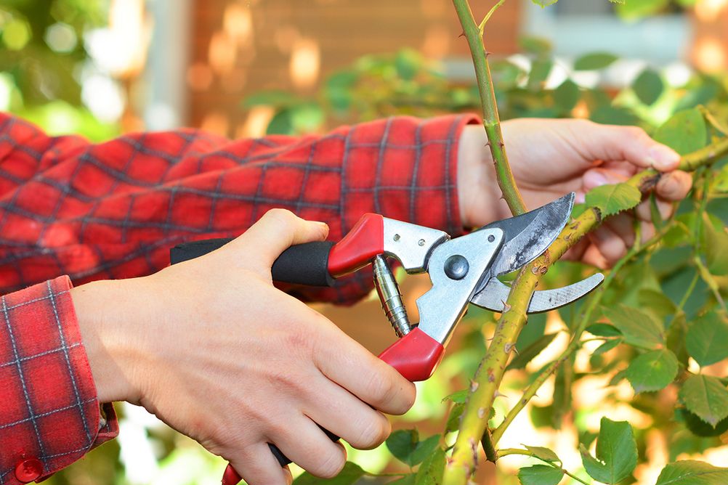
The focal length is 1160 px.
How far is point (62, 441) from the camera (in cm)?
49.2
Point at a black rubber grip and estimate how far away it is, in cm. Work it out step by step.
Pixel: (282, 266)
Edges: (171, 249), (328, 268)
Span in the image = sqrt((328 - 171)^2 + (268 - 249)^2) = 158 px
Real span ≈ 7.0 cm
Depth = focal length * real span / span in the image = 1160 * 7.0 / 158 = 51.4 cm
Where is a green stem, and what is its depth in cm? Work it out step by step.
Pixel: (571, 341)
Edges: (493, 442), (658, 231)
Span in the image = sqrt((658 - 493)^2 + (442 - 231)^2) = 268 px
Real span ≈ 11.3 cm
Depth = focal length * real span / span in the image = 1160 * 11.3 / 268 = 48.9 cm
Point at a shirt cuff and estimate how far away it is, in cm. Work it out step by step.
Pixel: (405, 171)
Edges: (343, 182), (458, 161)
Span in the image = sqrt((458 - 343)^2 + (182 - 161)^2) = 117 px
Real span ≈ 6.8 cm
Depth = focal length * real span / span in the image = 1160 * 6.8 / 117 = 67.4 cm
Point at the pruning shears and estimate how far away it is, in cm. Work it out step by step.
Pixel: (442, 267)
Edges: (171, 260), (599, 274)
Span in the image = sqrt((599 - 171)^2 + (274 - 260)^2) = 428 px
Real span ≈ 19.2 cm
Depth = focal length * real span / span in the image = 1160 * 19.2 / 428 = 52.0 cm
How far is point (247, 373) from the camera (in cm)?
48.1
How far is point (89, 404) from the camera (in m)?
0.485
